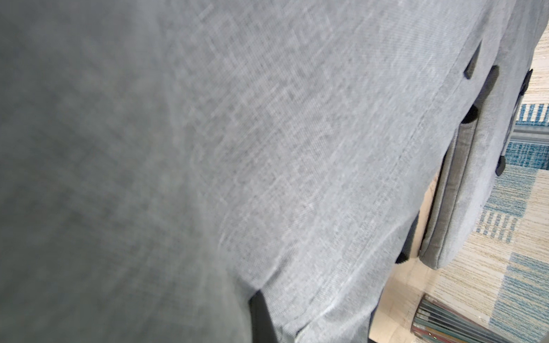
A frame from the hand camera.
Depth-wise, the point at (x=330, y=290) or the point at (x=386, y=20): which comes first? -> the point at (x=386, y=20)
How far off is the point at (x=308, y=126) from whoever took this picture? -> roughly 8.1 cm
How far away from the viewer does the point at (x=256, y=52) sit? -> roughly 6.2 cm
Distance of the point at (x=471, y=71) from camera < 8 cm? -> no
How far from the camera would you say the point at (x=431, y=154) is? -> roughly 17.5 cm
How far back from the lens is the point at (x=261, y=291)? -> roughly 9.1 cm
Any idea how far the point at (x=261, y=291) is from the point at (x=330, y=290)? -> roughly 5.2 cm
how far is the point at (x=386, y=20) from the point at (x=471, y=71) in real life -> roughly 14.7 cm
